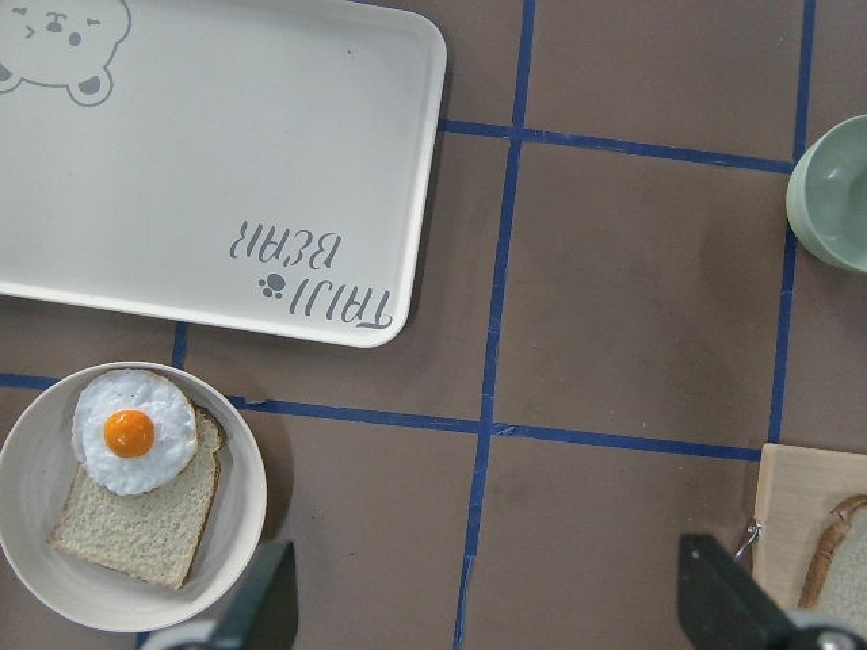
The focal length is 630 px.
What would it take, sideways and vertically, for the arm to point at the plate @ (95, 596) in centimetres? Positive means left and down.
[27.0, 17.5]
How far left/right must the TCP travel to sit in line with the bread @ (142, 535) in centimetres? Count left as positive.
23.2
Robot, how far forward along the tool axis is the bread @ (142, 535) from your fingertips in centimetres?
29.7
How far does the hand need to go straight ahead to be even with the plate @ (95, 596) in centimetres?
29.7
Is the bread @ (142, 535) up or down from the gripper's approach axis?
down
